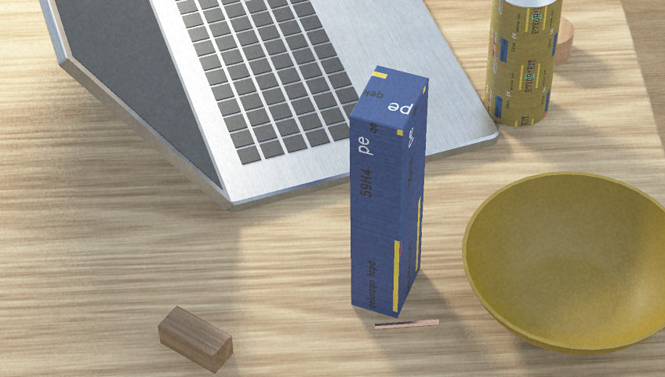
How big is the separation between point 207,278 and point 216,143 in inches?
5.05

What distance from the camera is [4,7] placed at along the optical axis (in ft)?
4.215

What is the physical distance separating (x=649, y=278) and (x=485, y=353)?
0.440ft

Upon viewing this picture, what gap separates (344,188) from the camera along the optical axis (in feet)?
3.711

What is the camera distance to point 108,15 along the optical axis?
110.6 cm

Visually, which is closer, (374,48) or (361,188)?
(361,188)

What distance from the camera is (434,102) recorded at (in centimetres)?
117.7

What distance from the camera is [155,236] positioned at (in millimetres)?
1101

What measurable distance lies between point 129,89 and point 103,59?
0.030m

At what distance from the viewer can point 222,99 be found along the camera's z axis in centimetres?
118.3

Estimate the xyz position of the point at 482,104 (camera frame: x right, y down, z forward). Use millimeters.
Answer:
(122, -68, 1175)

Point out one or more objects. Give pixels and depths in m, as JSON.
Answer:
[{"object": "box", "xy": [387, 188], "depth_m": 0.947}]

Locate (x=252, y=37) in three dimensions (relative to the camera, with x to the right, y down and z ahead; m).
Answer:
(-0.068, -0.128, 1.233)

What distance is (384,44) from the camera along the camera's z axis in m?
1.226

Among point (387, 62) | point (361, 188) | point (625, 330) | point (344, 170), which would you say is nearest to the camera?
point (361, 188)

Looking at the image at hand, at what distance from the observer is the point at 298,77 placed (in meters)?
1.198

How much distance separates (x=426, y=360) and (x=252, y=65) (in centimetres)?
32.2

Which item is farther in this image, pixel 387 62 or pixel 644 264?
pixel 387 62
